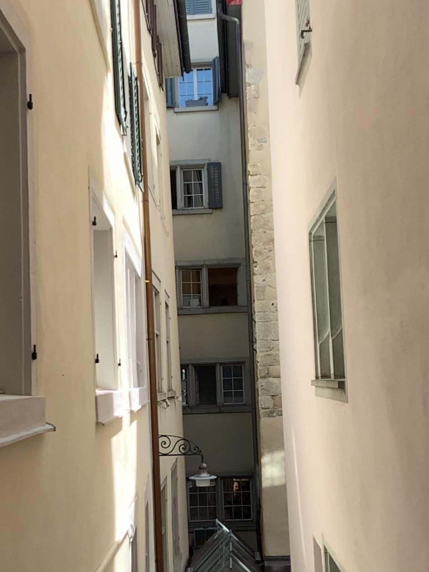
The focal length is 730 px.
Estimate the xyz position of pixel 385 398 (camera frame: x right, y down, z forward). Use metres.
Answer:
(0.84, 0.55, 3.57)

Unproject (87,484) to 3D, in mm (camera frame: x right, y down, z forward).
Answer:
(-692, 1078, 3912)

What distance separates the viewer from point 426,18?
8.87 ft

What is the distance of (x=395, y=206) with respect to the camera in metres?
3.22

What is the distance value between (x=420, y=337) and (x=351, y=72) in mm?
1740

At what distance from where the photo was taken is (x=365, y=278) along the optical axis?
3.95 m

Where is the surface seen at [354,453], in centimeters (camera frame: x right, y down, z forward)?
(86, 102, 444)

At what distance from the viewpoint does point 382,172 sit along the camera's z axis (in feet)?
11.3

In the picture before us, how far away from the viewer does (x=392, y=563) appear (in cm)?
345

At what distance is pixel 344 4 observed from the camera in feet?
13.8

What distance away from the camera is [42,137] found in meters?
3.55

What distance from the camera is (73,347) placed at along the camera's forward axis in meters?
3.71

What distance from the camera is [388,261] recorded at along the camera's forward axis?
11.1 feet
